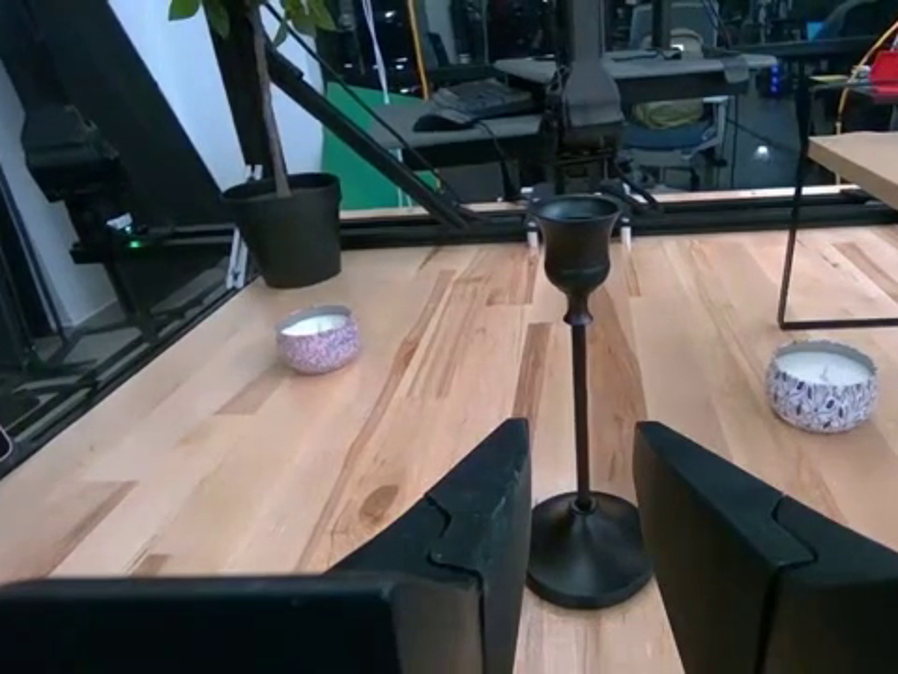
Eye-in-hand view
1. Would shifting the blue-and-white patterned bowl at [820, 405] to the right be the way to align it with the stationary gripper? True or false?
false
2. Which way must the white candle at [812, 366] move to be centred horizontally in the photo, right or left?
left
